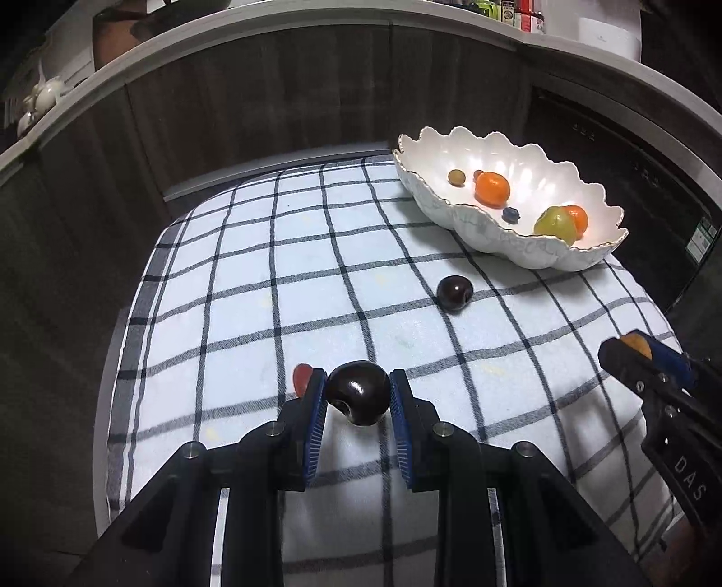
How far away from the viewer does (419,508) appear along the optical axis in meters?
0.121

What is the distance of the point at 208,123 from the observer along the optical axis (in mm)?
449

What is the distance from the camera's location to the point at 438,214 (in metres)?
0.225

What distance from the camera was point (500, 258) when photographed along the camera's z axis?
0.247m

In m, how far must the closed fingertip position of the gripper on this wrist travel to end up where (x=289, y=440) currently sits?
0.062

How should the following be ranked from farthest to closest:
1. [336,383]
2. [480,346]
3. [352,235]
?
[352,235]
[480,346]
[336,383]

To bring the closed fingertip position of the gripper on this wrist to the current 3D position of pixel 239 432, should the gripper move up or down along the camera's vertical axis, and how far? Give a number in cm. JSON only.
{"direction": "down", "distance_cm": 4.3}

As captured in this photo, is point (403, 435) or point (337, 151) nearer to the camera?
point (403, 435)

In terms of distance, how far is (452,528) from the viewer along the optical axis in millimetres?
40

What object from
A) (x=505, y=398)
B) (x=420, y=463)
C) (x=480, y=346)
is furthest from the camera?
(x=480, y=346)

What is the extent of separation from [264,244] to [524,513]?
0.280 m

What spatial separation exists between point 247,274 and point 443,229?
0.203 m

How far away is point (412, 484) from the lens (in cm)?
6.3

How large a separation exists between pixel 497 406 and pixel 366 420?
10.1 centimetres

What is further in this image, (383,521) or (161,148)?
(161,148)

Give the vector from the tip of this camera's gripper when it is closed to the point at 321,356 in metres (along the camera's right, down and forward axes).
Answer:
(-0.024, -0.001, 0.055)

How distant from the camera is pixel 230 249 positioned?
26.1 centimetres

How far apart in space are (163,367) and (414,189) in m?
0.260

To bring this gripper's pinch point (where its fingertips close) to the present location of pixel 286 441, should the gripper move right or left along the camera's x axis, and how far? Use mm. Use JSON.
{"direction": "left", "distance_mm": 20}

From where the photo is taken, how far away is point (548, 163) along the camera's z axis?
11.76 inches

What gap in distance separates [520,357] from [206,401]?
22.7cm

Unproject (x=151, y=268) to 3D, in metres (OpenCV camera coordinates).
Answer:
(-0.227, -0.043, 0.241)

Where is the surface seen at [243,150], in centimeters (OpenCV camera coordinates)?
(-26.5, -36.5, 52.9)

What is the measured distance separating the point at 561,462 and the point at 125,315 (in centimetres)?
118.0

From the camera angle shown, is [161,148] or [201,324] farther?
[161,148]

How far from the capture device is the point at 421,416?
0.273 feet

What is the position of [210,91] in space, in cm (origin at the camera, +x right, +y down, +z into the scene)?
(-31.3, -45.8, 38.9)
